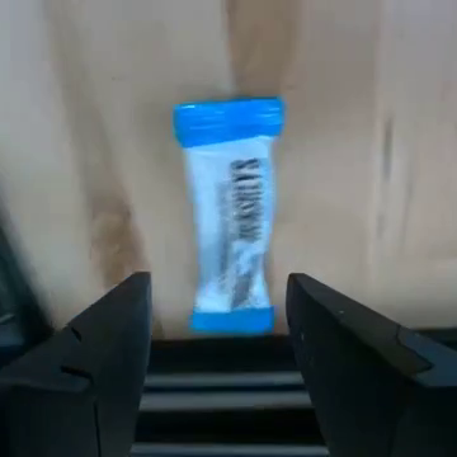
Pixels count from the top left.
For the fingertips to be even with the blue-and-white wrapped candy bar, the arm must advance 0.039 metres.
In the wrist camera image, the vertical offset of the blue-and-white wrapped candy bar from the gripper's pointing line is 0.009 metres up.
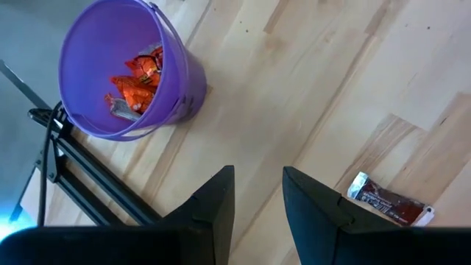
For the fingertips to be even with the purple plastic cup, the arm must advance 0.231 metres.
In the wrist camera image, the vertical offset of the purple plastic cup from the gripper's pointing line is 0.024 metres up.
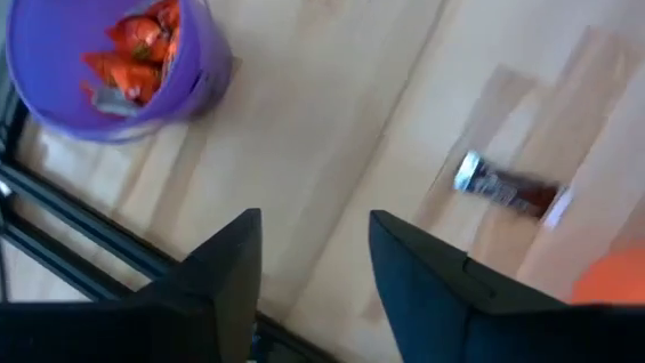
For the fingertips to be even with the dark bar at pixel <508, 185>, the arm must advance 0.161 metres.
